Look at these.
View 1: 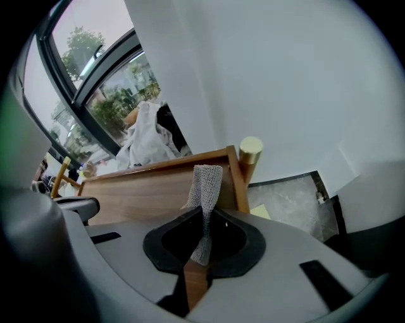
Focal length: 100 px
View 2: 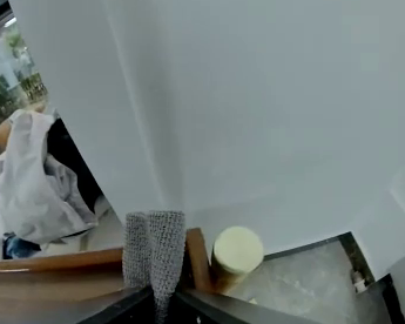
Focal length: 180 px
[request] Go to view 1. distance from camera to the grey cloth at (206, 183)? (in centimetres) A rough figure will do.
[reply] Approx. 10 centimetres
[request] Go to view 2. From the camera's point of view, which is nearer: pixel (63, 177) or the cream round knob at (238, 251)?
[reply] The cream round knob at (238, 251)
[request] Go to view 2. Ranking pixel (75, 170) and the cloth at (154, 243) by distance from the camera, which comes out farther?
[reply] Pixel (75, 170)
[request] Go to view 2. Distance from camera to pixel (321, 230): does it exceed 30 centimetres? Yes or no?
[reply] Yes
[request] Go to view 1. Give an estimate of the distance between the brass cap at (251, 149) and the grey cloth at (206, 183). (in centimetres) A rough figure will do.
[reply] Approx. 6 centimetres
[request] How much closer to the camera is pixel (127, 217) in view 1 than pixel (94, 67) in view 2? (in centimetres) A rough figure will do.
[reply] 4 centimetres
